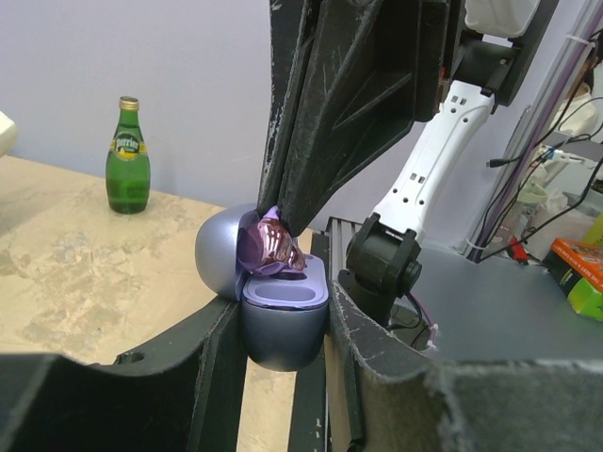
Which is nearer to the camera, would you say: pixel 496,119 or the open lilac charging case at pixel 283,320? open lilac charging case at pixel 283,320
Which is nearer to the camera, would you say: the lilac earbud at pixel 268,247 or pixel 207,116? lilac earbud at pixel 268,247
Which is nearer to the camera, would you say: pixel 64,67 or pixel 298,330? pixel 298,330
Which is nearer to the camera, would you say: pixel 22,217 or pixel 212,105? pixel 22,217
